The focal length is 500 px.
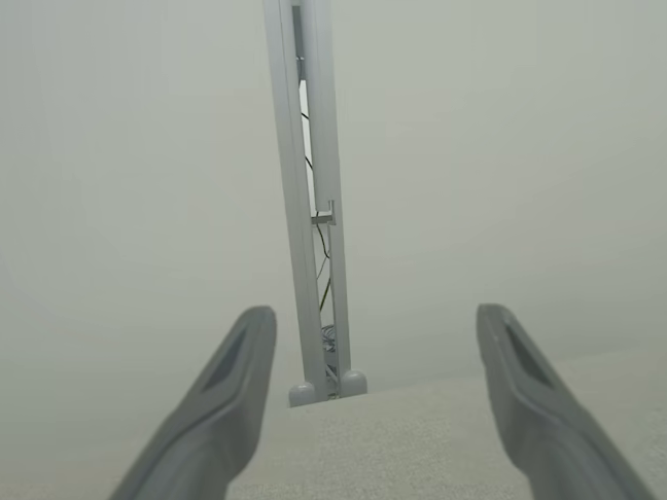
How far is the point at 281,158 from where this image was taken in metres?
0.680

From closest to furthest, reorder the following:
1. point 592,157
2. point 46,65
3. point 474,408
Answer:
point 474,408 < point 46,65 < point 592,157

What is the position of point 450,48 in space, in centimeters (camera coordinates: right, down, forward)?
(15.7, -26.8, 67.4)

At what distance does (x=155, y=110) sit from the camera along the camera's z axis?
0.650 metres

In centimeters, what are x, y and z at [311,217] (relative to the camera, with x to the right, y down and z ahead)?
(-2.8, -4.4, 71.1)

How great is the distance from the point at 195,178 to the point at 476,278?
0.426 meters

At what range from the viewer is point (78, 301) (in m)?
0.686

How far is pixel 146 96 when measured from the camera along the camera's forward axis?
25.36 inches

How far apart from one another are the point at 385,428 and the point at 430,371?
0.404 metres

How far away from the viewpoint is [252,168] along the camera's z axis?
67.9cm

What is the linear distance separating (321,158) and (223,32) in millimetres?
189

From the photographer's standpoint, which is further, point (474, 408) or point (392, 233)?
point (392, 233)

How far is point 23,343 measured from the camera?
689mm

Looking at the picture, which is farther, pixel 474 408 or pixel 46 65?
pixel 46 65

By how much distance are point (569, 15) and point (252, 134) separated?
1.514ft

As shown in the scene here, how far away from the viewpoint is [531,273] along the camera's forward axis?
766 mm

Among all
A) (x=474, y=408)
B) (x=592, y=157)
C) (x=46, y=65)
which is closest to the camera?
(x=474, y=408)

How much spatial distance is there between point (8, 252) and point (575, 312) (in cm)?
82.3

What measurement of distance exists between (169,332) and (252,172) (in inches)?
9.84

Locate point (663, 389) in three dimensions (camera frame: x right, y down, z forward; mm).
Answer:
(292, 123, 408)

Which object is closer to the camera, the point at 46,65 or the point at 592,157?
the point at 46,65

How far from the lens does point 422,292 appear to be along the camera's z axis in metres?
0.751

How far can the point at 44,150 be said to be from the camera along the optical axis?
643 millimetres
